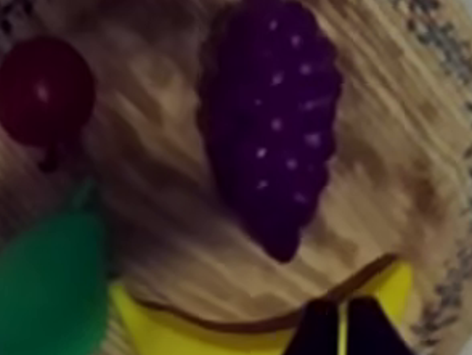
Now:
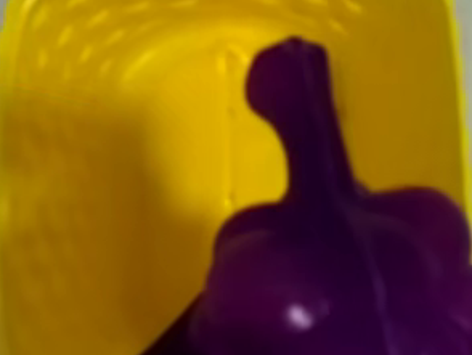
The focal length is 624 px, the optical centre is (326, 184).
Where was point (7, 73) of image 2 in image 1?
out of view
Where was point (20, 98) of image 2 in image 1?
out of view
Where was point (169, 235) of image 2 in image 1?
out of view
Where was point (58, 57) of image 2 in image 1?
out of view
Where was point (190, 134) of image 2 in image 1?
out of view
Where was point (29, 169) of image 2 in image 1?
out of view
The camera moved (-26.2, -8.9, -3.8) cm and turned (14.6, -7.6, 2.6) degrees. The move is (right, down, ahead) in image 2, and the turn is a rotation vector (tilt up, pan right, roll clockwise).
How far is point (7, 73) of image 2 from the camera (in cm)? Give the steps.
In image 1: out of view, so can't triangulate
Estimated depth: about 22.7 cm
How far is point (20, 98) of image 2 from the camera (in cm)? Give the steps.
In image 1: out of view, so can't triangulate
Estimated depth: about 23.9 cm
